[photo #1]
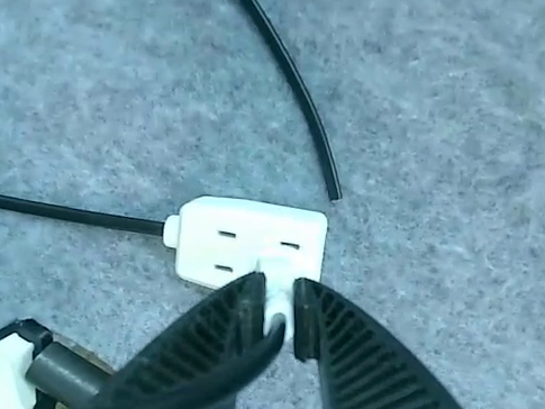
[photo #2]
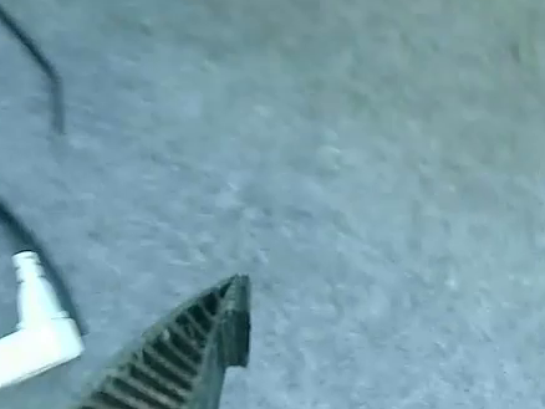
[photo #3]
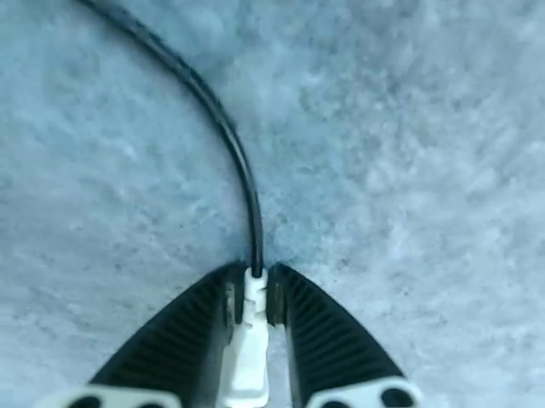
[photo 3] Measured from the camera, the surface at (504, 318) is 138 millimeters away.
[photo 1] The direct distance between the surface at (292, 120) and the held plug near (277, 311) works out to 74 millimeters.
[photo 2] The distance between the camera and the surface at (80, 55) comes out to 311 millimeters.
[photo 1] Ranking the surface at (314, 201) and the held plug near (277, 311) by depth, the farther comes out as the surface at (314, 201).
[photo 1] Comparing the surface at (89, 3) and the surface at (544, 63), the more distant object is the surface at (89, 3).
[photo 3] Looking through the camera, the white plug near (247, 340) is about 124 millimeters away.
